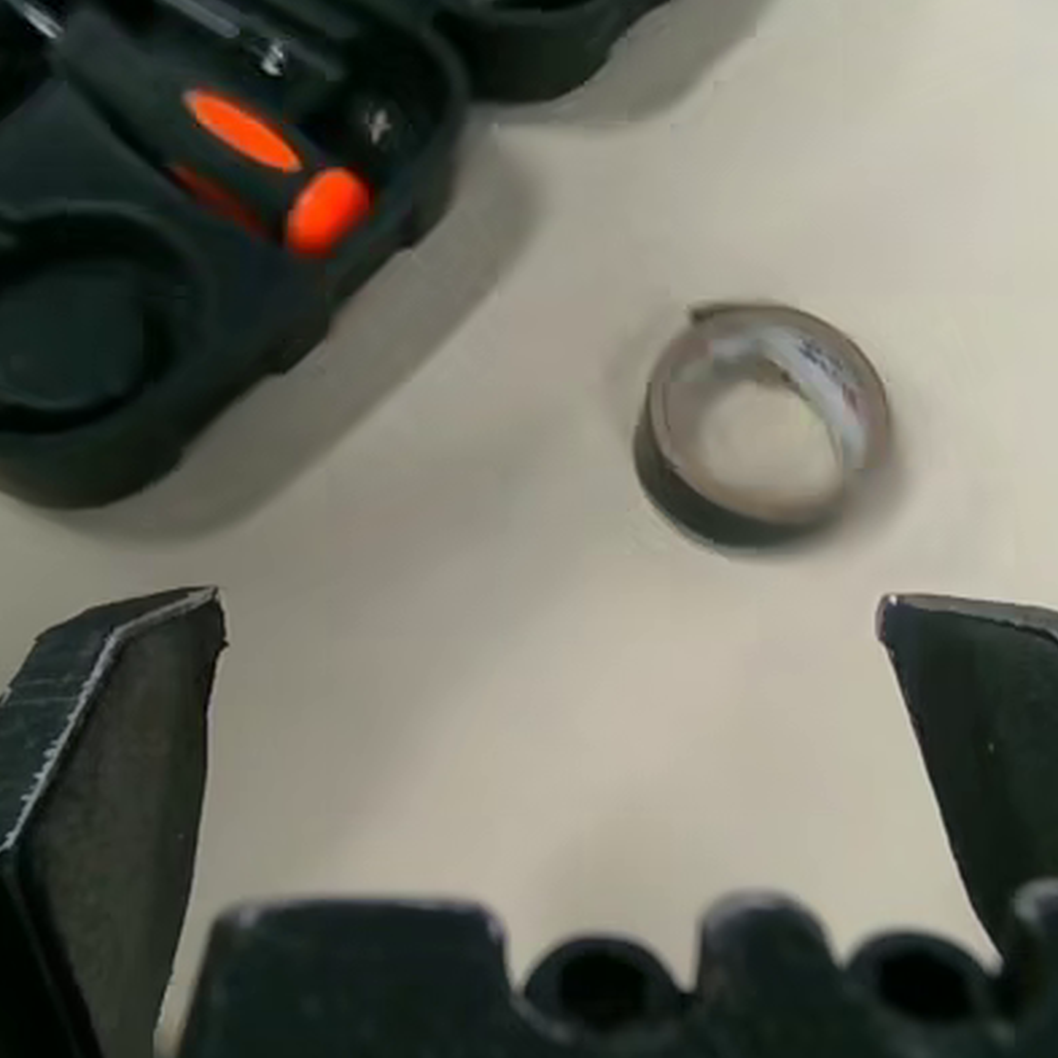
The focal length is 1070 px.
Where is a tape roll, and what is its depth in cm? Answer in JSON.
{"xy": [733, 348], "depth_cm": 23.3}
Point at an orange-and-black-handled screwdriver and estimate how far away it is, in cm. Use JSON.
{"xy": [238, 154], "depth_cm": 23.3}
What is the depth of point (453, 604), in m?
0.22
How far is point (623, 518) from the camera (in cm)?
22.7
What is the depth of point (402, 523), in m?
0.22
